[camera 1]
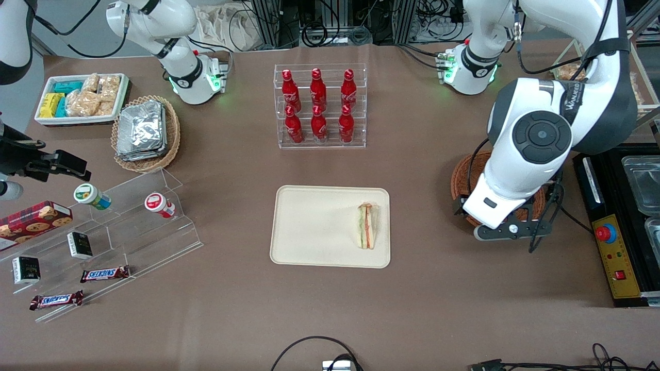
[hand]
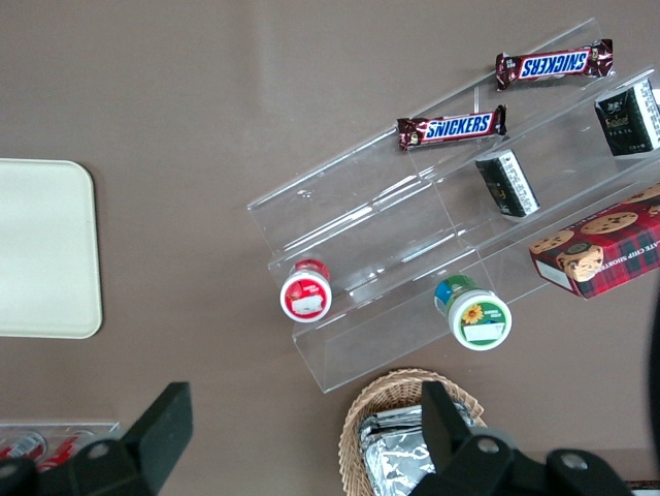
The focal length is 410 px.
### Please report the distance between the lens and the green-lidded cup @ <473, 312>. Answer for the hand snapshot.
356 millimeters

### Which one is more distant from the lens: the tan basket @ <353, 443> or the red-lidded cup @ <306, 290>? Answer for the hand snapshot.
The tan basket

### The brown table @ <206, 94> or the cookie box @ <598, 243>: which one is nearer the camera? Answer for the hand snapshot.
The cookie box

